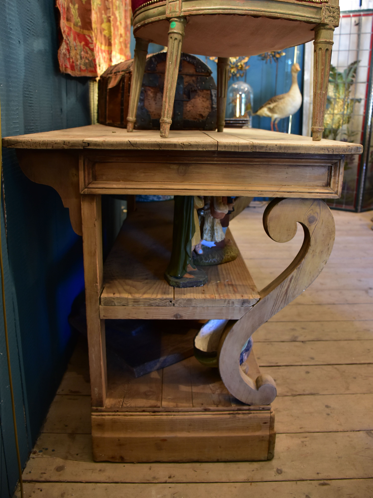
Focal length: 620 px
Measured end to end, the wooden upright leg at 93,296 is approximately 0.56 m.
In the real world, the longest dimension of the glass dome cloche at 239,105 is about 0.34 m.
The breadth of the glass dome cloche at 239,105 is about 0.19 m.
